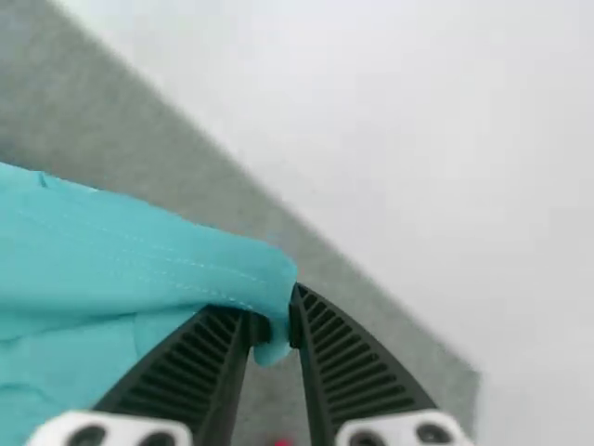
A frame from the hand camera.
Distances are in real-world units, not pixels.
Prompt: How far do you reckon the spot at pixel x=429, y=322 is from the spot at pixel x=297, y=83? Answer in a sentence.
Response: The estimated distance from the spot at pixel x=297, y=83 to the spot at pixel x=429, y=322 is 393 mm.

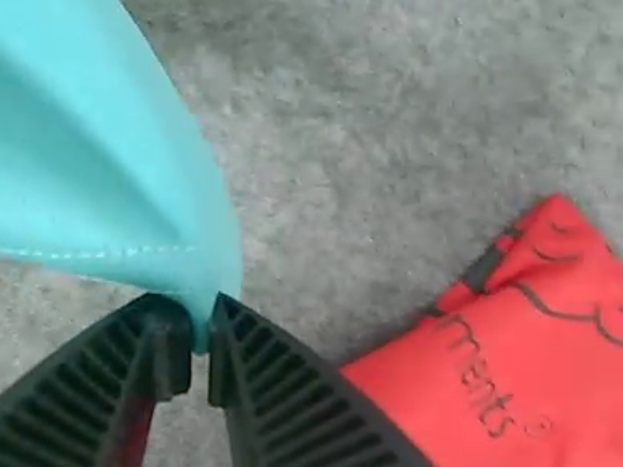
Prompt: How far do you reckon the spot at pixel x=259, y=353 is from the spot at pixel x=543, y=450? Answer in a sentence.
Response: The estimated distance from the spot at pixel x=543, y=450 to the spot at pixel x=259, y=353 is 236 mm.

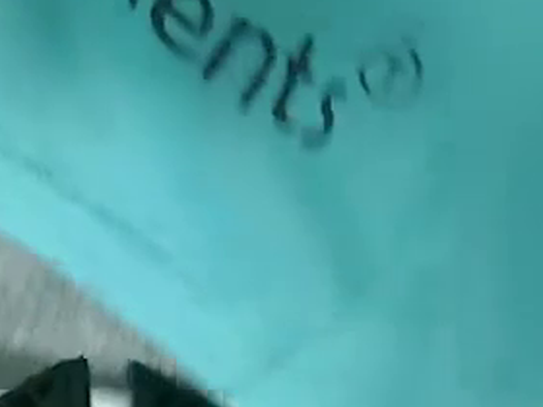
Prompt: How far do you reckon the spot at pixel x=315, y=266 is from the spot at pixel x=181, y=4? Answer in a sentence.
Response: The estimated distance from the spot at pixel x=181, y=4 to the spot at pixel x=315, y=266 is 64 mm.

